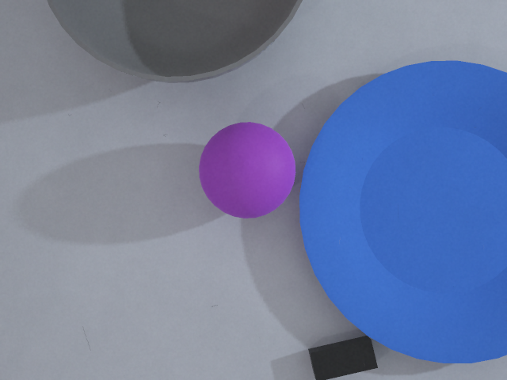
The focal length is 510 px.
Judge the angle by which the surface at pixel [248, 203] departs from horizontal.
Roughly 48°.

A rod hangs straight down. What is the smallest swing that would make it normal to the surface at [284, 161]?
Roughly 50°.

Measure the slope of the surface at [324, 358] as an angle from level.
Roughly 0°.

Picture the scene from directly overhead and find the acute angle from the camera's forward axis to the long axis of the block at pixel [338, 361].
Roughly 81°.

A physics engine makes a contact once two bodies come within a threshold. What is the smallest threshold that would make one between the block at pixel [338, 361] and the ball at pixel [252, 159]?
Roughly 4.1 inches.

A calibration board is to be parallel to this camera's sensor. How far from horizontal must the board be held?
Roughly 5°.

